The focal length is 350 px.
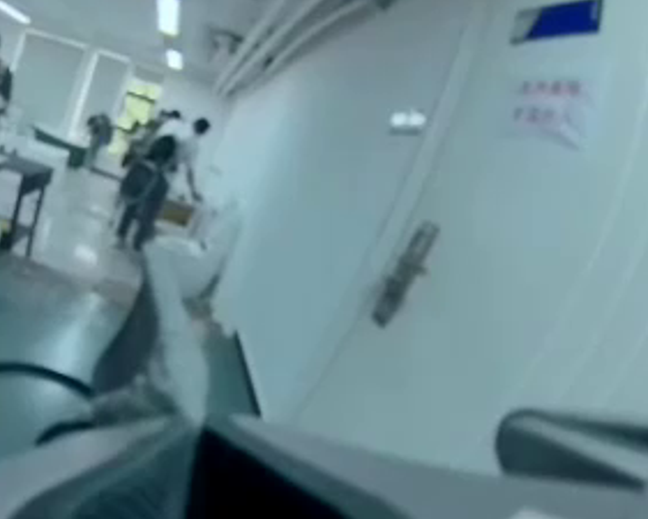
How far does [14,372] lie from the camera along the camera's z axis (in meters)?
0.949

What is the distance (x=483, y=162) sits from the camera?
3.184 feet

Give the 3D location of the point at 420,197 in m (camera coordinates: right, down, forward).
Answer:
(0.312, -0.194, 1.153)

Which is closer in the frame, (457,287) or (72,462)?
(72,462)

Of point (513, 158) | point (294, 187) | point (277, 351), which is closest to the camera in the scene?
point (513, 158)

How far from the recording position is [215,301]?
2.912 metres

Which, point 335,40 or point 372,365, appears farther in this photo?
point 335,40

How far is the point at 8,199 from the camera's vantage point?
191.8cm

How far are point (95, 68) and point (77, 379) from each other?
11.981 ft

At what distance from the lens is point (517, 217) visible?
839mm

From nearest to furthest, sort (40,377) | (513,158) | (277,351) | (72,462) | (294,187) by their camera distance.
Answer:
(72,462) → (513,158) → (40,377) → (277,351) → (294,187)

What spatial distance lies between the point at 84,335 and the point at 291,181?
61.80 inches

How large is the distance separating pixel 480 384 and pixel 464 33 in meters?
1.100

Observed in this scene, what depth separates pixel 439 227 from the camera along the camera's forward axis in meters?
1.053

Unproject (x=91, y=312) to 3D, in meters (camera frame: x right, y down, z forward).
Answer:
(-1.256, 0.316, 1.608)

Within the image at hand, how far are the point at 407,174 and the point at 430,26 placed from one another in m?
0.684

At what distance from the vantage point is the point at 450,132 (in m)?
1.108

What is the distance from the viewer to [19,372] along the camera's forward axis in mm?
964

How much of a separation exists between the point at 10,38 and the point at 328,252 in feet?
13.882

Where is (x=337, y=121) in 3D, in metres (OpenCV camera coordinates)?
(0.103, -0.758, 1.906)

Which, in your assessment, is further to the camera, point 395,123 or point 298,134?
point 298,134

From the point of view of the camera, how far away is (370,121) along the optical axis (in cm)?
159.7

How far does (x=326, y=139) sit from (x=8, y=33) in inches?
151.55
